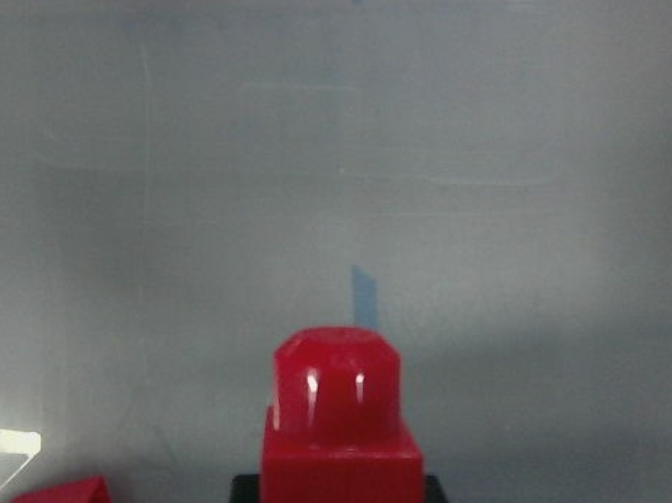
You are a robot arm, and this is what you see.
Which sits further from the lens, point (353, 381) or point (247, 344)? -> point (247, 344)
Can you tell how far point (549, 303) is from the camera? -> 0.283 meters
So how much further back is point (649, 151) than point (318, 409), then? -> 0.149 meters
Give me the range from the camera to point (103, 38). -> 0.260 meters
Report the depth value at point (394, 203). -> 0.275 meters
